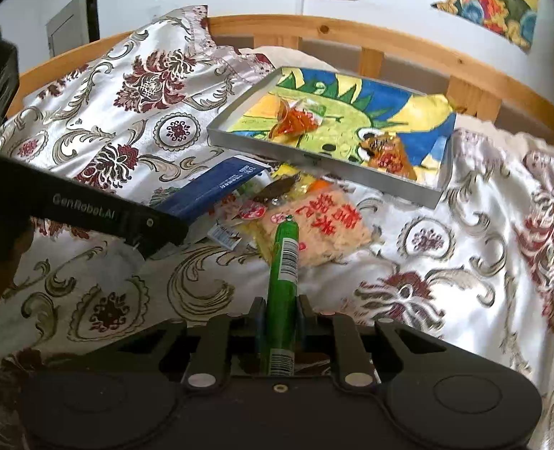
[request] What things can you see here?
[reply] A black gripper, a long green packet, a pile of other packets, a shallow box with two packets in it, a patterned cloth and a wooden rail.
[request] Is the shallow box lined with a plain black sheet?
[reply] No, its lining is a bright picture in blue, green and yellow.
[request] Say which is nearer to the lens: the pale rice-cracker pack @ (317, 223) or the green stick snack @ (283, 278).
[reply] The green stick snack
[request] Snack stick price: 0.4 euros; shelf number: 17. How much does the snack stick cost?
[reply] 0.4 euros
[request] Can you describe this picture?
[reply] A black robot gripper is at a slim green packet on a shiny floral cloth, with more packets piled behind it and a colourful shallow box further back.
